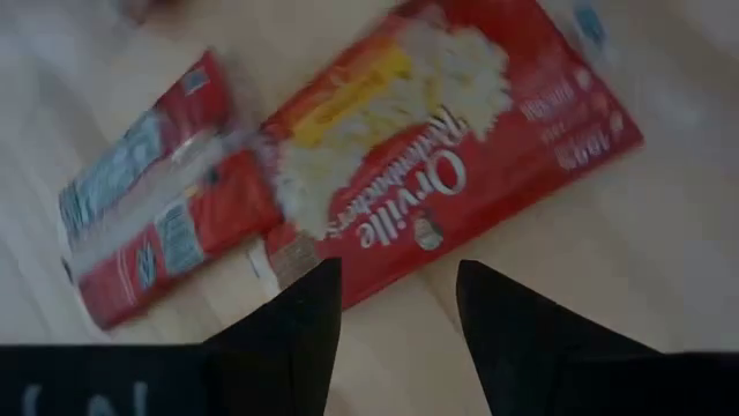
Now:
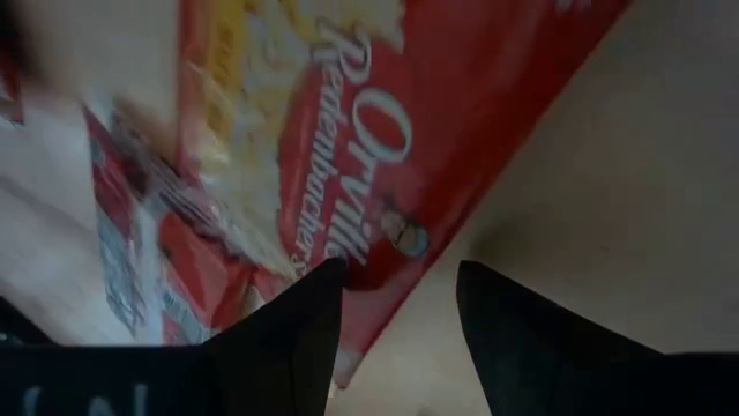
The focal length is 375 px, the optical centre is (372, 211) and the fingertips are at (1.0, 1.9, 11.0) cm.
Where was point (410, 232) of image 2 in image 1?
[431, 235]
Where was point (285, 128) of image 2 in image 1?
[381, 145]
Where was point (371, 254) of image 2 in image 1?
[396, 240]
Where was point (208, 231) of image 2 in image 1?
[265, 179]
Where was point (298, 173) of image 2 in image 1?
[372, 173]
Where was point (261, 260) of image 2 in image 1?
[297, 217]
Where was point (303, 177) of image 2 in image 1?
[373, 177]
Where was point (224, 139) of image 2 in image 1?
[327, 129]
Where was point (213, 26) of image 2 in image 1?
[369, 68]
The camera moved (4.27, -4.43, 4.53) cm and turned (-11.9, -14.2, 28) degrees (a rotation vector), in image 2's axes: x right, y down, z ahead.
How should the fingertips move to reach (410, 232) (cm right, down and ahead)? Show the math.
Same point in image 1: (431, 235)
Lens distortion: small
Without the rotation = (431, 235) rotated by (11.9, 14.2, -28) degrees = (516, 101)
Disparity in y = 101 - 232 = -131 px
Pixels from centre = 101 - 211 = -110 px
Depth = (focal length · move down - pixels from centre · move ahead) / disparity = (375 · (-4.43) - (-110) · 4.53) / (-131) = (-1661.25 - (-498.3)) / (-131) = -1162.95 / (-131) = 8.9 cm
Right of the camera = (x - centre x) · depth / focal length = (410 - 372) · 8.9 / 375 = 0.9 cm
Down from the camera = (y - centre y) · depth / focal length = (232 - 211) · 8.9 / 375 = 0.5 cm
Offset = (right, down, depth) - fingertips = (0.9, 0.5, 8.9) - (1.0, 1.9, 11.0) = (-0.1, -1.4, -2.1) cm
Between the fingers? no
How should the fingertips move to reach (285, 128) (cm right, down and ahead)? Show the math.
Same point in image 1: (381, 145)
Lens distortion: small
Without the rotation = (381, 145) rotated by (11.9, 14.2, -28) degrees = (421, 41)
Disparity in x = 421 - 285 = 136 px
Pixels from centre = 421 - 372 = 49 px
Depth = (focal length · move right - pixels from centre · move ahead) / disparity = (375 · 4.27 - 49 · 4.53) / 136 = (1601.25 - 221.97) / 136 = 1379.28 / 136 = 10.1 cm
Right of the camera = (x - centre x) · depth / focal length = (285 - 372) · 10.1 / 375 = -2.3 cm
Down from the camera = (y - centre y) · depth / focal length = (128 - 211) · 10.1 / 375 = -2.2 cm
Offset = (right, down, depth) - fingertips = (-2.3, -2.2, 10.1) - (1.0, 1.9, 11.0) = (-3.3, -4.1, -0.9) cm
Between the fingers? no
